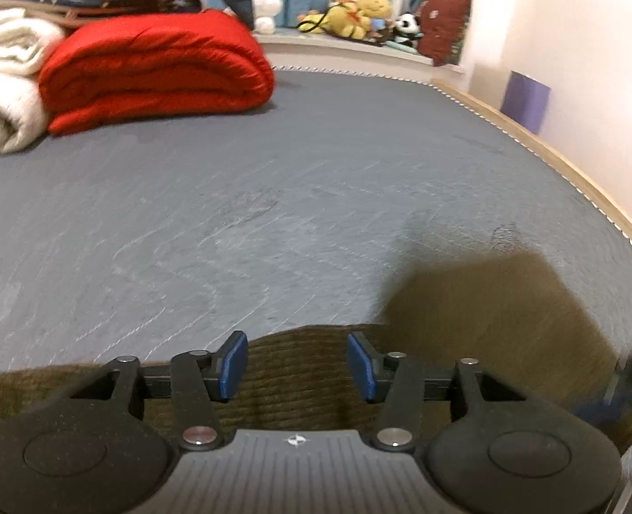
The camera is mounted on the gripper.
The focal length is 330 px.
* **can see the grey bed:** 1
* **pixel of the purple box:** column 526, row 100
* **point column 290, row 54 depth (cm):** 113
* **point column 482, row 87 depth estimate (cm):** 133
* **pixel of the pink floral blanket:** Not in view
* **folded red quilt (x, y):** column 153, row 69
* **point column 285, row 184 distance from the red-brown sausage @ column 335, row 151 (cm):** Can't see any red-brown sausage
